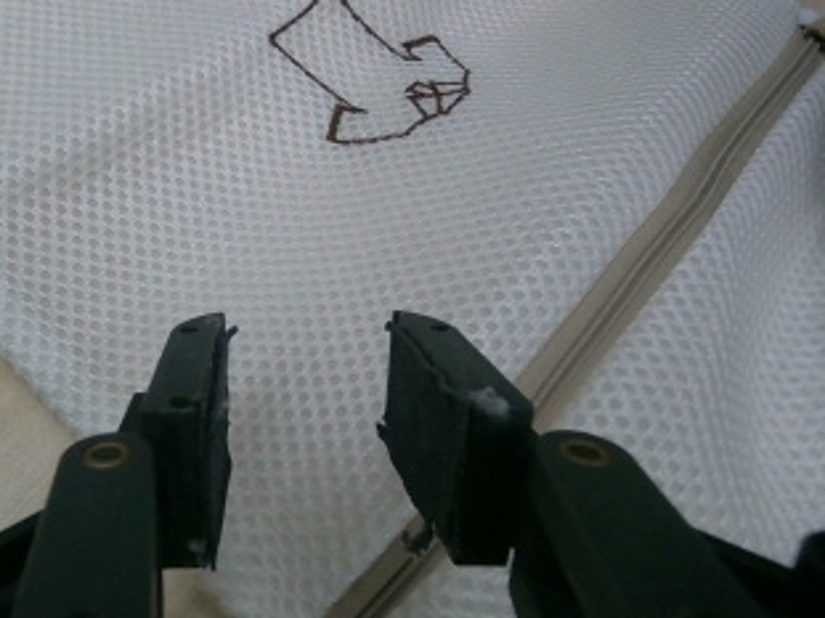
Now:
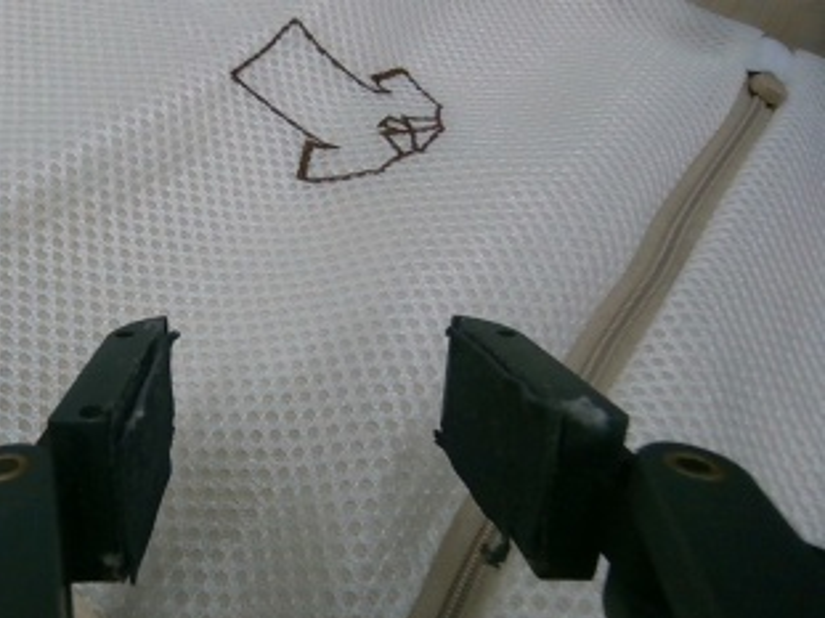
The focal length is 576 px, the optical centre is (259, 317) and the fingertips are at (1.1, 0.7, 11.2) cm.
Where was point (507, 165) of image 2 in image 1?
[529, 127]
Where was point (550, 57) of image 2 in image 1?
[581, 23]
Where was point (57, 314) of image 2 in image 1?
[106, 257]
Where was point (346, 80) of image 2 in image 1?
[377, 47]
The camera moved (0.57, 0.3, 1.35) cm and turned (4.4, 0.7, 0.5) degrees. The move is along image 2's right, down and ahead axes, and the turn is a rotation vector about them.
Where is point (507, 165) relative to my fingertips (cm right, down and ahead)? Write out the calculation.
In image 1: (529, 127)
Lens distortion: small
Without the rotation = (529, 127) rotated by (-4.4, -0.7, -0.5) degrees = (513, 174)
Shift in y = 174 − 165 = 9 px, too small to triangulate
Depth ≈ 17.6 cm
Right of the camera = (x − centre x) × depth ÷ focal length = (507 − 259) × 17.6 ÷ 576 = 7.6 cm
Down from the camera = (y − centre y) × depth ÷ focal length = (165 − 317) × 17.6 ÷ 576 = -4.6 cm
From the fingertips = (right, down, depth) − fingertips = (7.6, -4.6, 17.6) − (1.1, 0.7, 11.2) = (6.5, -5.3, 6.4) cm
If I closed now, would that point be between the fingertips? no
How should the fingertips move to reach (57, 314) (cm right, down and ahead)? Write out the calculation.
In image 1: (106, 257)
Lens distortion: small
Without the rotation = (106, 257) rotated by (-4.4, -0.7, -0.5) degrees = (99, 303)
Shift in x = 99 − 57 = 42 px
Pixels from centre = 99 − 259 = -160 px
Depth = (focal length × move right − pixels from centre × move ahead) ÷ shift = (576 × 0.57 − (-160) × 1.35) ÷ 42 = (328.32 − (-216)) ÷ 42 = 544.32 ÷ 42 = 13.0 cm
Right of the camera = (x − centre x) × depth ÷ focal length = (57 − 259) × 13.0 ÷ 576 = -4.6 cm
Down from the camera = (y − centre y) × depth ÷ focal length = (314 − 317) × 13.0 ÷ 576 = -0.1 cm
From the fingertips = (right, down, depth) − fingertips = (-4.6, -0.1, 13.0) − (1.1, 0.7, 11.2) = (-5.7, -0.8, 1.8) cm
If I closed now, would that point be between the fingertips? no
